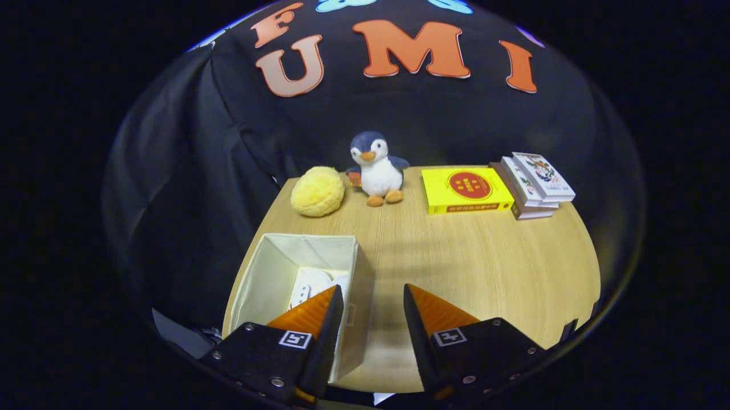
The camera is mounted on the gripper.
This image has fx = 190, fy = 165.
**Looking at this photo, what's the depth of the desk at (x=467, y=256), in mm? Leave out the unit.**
385

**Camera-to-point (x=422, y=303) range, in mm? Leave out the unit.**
109

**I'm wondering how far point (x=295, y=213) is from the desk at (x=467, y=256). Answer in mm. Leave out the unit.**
538

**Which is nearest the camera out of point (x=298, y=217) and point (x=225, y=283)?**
point (x=298, y=217)

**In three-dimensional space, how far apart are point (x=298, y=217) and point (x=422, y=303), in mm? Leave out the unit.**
545

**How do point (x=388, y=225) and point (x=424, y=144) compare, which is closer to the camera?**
point (x=388, y=225)

